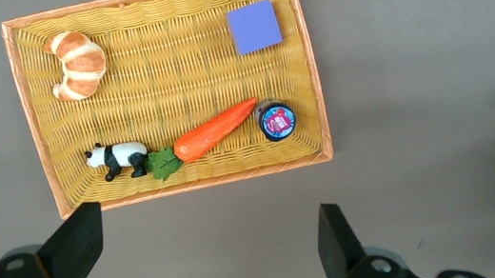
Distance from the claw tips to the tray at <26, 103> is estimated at 0.428 m.
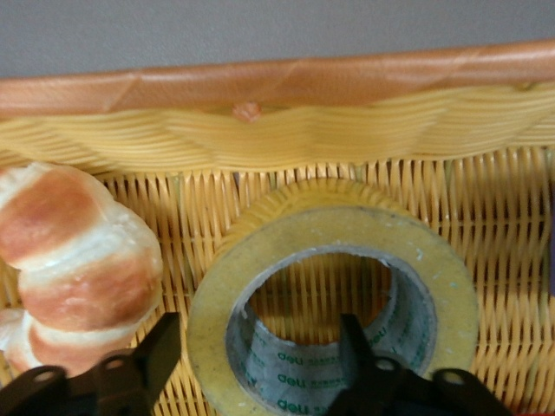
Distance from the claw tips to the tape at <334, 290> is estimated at 0.046 m.
